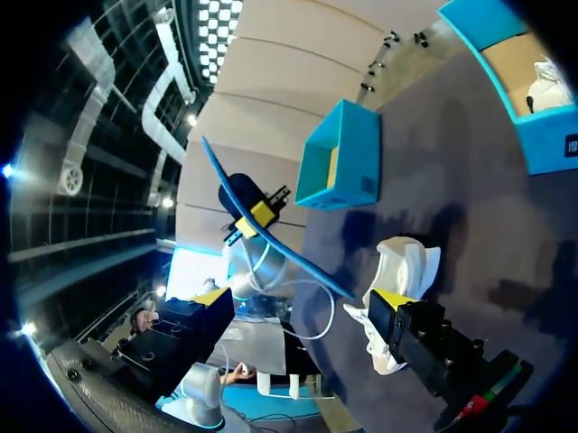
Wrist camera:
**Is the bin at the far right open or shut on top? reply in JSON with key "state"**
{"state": "open"}

**From where this photo was taken, how far away is point (357, 380)?**
around 0.38 metres

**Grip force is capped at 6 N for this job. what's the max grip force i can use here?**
The grip force limit is 6 N.

**Of point (296, 144) and the spot seen at (402, 271), which one is farther from the camera?**
point (296, 144)

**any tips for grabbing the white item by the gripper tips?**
Close the jaws gently around a raised part of it and lift slowly so it doesn't slip or get crushed.

**Depth to point (287, 125), please.**
around 1.97 metres

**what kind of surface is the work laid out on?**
It's a flat, dark grey surface.

**How far away does point (153, 270) sit from the point where this was shot?**
around 4.82 metres

